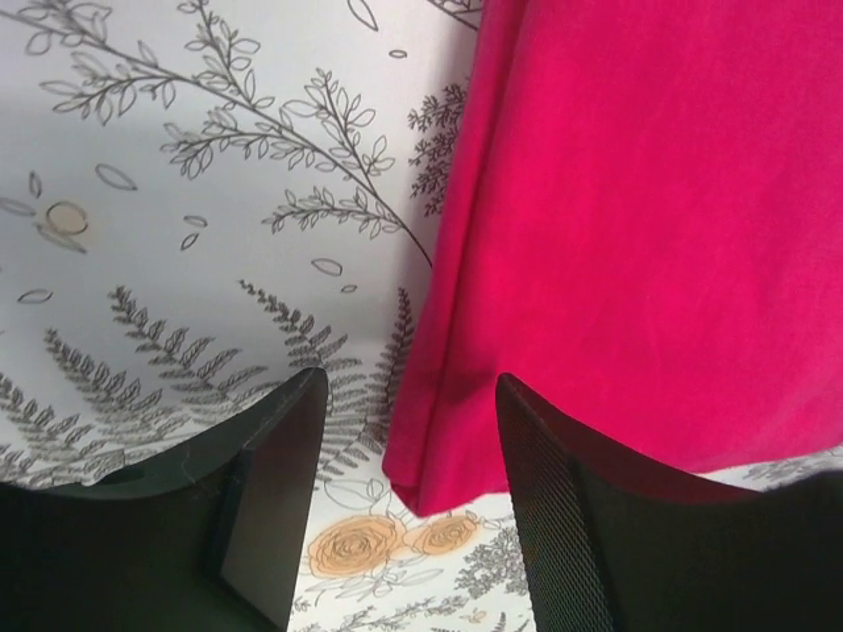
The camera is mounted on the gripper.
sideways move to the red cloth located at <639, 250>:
6 cm to the right
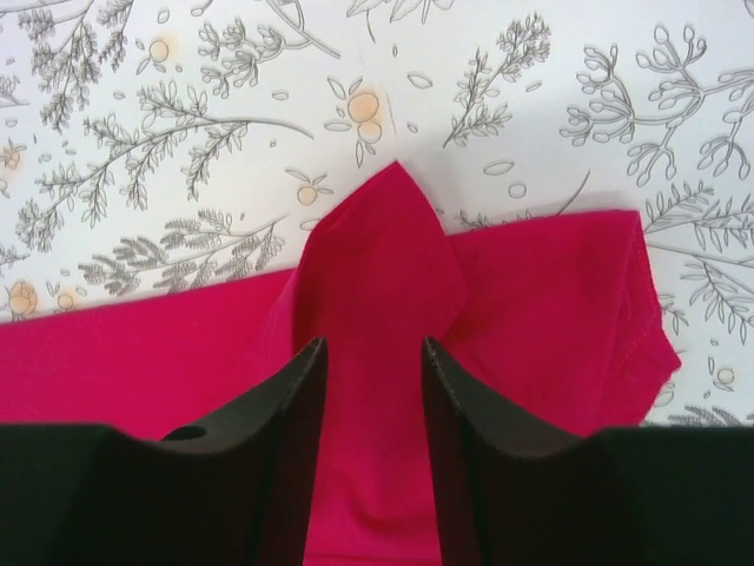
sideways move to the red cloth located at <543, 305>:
7 cm to the right
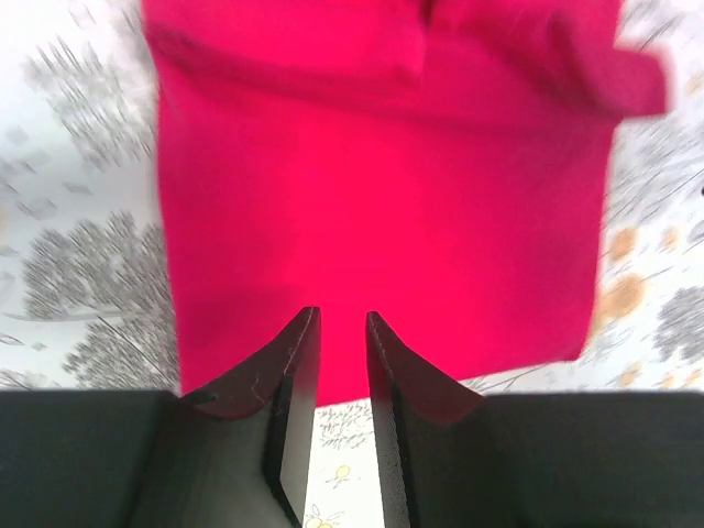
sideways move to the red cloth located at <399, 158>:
3 cm to the right
